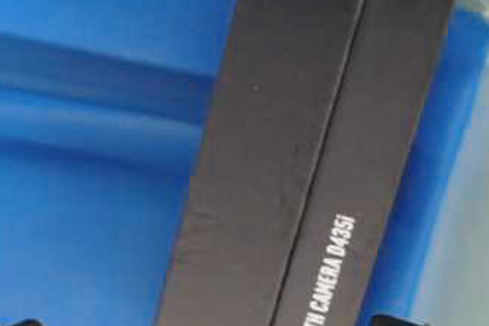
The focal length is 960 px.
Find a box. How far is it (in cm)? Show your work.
Location: (295, 222)
Endpoints: (187, 200), (376, 254)
Span in pixels = √((376 - 187)² + (254 - 200)²) = 197 px
Physical span ≈ 5.0 cm
Distance from the camera = focal length × physical span / span in pixels = 960 × 5.0 / 197 = 24.4 cm
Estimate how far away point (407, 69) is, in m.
0.229
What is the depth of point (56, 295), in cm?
35.1
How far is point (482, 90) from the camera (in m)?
0.317
